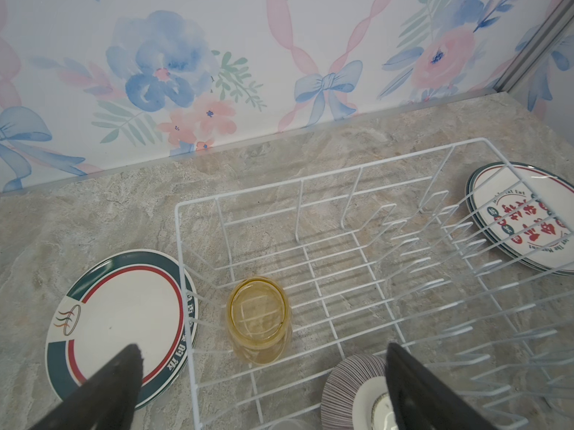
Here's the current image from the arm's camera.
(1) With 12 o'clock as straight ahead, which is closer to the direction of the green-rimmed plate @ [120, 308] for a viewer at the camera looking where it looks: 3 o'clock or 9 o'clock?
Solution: 9 o'clock
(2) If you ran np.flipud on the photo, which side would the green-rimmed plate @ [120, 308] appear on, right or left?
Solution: left
